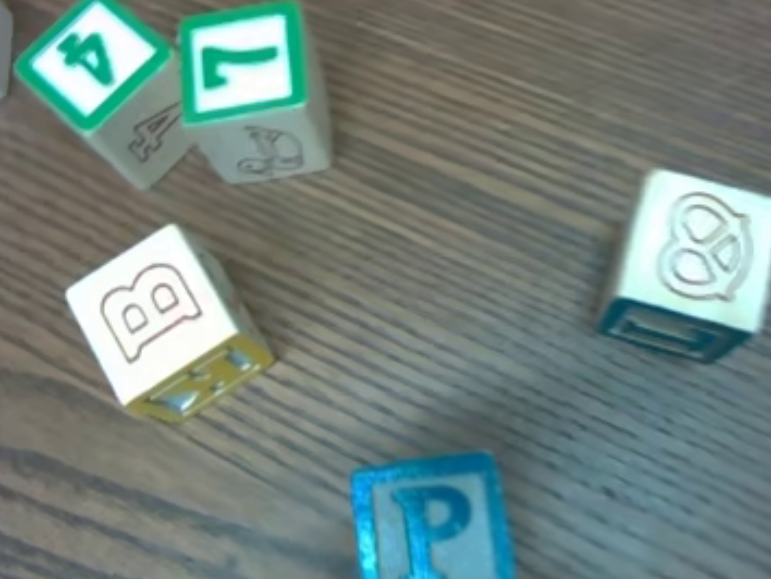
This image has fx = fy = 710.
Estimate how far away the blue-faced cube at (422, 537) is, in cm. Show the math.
Actual size ~ 2.8 cm
Opposite edges: (359, 546), (505, 526)
Size in the image = sqrt((505 - 359)**2 + (546 - 526)**2) = 147 px
Distance = focal length * actual size / size in the image = 710 * 2.8 / 147 = 13.5 cm
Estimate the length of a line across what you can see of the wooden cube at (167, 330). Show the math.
Actual size ~ 4.0 cm
Opposite edges: (122, 252), (210, 402)
Size in the image = sqrt((210 - 122)**2 + (402 - 252)**2) = 174 px
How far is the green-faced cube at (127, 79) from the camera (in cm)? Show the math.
Actual size ~ 3.0 cm
Opposite edges: (77, 132), (164, 41)
Size in the image = sqrt((164 - 77)**2 + (132 - 41)**2) = 126 px
Distance = focal length * actual size / size in the image = 710 * 3.0 / 126 = 16.9 cm
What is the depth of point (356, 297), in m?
0.180
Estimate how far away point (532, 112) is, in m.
0.188
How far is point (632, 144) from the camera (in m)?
0.184
